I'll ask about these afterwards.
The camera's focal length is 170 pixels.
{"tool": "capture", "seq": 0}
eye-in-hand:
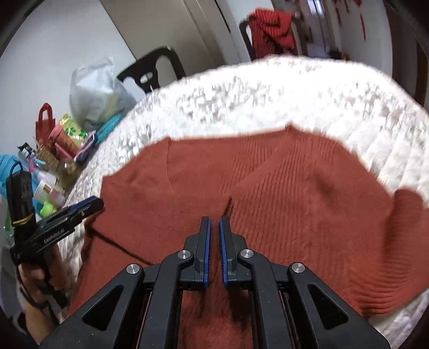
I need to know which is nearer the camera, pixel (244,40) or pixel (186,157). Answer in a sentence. Pixel (186,157) is nearer the lens.
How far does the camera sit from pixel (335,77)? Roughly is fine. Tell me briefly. Roughly 23 cm from the viewpoint.
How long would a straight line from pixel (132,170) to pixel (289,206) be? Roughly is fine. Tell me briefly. Close to 23 cm.
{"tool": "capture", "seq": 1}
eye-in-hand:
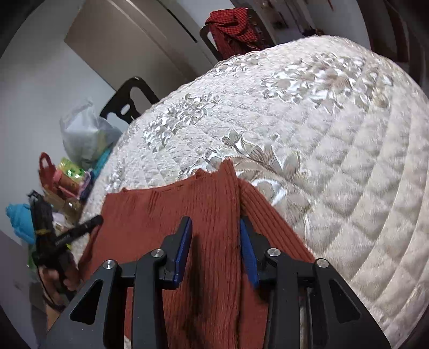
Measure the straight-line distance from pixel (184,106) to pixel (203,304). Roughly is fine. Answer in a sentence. That's roughly 37 cm.
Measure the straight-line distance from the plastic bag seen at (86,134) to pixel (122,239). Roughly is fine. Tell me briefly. Straight line: 77 cm.
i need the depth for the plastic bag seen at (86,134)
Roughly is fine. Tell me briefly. Maybe 64 cm.
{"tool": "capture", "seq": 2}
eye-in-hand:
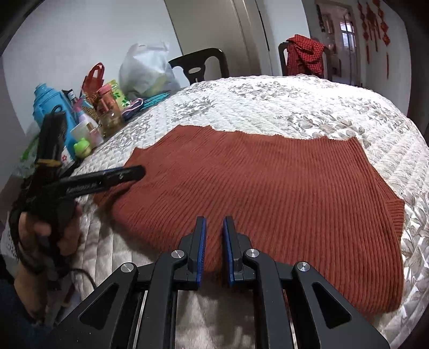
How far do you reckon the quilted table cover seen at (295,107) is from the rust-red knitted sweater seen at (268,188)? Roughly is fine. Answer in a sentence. I'd say 25 cm.
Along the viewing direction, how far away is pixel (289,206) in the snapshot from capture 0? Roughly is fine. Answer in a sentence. It's 13 cm away.
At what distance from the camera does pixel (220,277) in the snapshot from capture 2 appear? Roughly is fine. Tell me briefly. Close to 11 cm.
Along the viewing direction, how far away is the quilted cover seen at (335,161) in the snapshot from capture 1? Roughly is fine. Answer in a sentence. I'd say 11 cm.
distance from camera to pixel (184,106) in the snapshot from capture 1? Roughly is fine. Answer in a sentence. It's 35 cm away.
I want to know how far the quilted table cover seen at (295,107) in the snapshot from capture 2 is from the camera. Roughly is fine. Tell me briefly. Roughly 29 cm.
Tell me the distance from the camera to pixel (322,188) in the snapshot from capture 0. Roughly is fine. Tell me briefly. 12 cm or so.
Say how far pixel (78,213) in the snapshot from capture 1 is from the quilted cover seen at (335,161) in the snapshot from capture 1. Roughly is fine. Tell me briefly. Close to 77 cm.
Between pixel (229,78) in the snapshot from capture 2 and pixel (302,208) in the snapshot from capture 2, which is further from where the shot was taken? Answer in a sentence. Pixel (229,78) in the snapshot from capture 2 is more distant.
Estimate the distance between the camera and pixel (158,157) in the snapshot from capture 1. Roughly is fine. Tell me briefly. 28 cm or so.
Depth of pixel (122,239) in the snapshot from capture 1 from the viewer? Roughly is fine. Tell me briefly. Estimated at 19 cm.
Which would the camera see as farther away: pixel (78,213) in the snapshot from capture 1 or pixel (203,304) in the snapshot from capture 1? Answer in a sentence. The more distant is pixel (78,213) in the snapshot from capture 1.
